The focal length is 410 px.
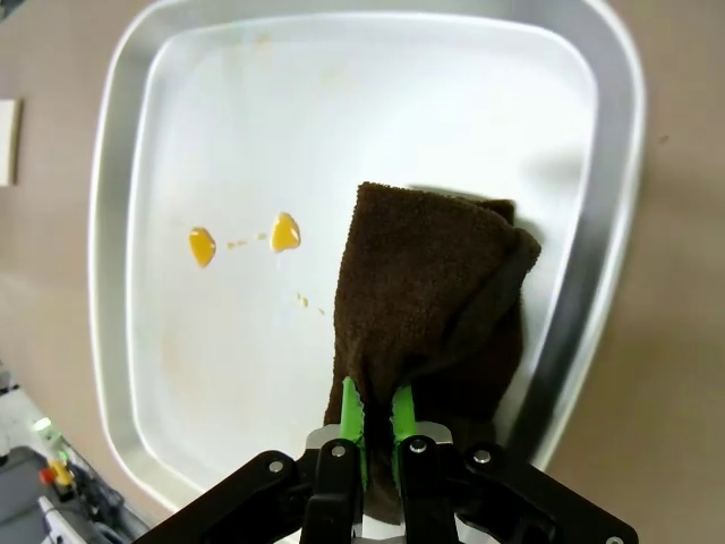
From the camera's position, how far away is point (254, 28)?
0.19 meters

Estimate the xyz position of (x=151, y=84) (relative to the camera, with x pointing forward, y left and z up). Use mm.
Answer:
(229, 141, 130)

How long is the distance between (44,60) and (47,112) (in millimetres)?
76

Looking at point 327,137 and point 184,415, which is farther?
point 184,415

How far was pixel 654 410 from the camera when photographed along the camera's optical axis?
142mm

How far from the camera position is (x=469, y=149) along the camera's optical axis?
161 millimetres

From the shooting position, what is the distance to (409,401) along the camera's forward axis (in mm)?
118

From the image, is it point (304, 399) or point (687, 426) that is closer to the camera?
point (687, 426)

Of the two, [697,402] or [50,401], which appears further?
[50,401]

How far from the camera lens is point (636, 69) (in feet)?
0.39

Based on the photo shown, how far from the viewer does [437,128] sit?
0.17 metres

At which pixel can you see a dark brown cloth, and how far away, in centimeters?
(436, 295), 12.3 centimeters

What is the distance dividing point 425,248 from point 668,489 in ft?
0.56

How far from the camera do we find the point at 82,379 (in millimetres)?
346

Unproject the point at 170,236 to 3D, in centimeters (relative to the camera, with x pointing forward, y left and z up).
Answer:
(24.1, 12.1, 2.7)

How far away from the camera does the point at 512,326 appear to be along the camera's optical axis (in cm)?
15.7

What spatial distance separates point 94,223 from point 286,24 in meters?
0.18

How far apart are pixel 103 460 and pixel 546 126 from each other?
1.647 feet
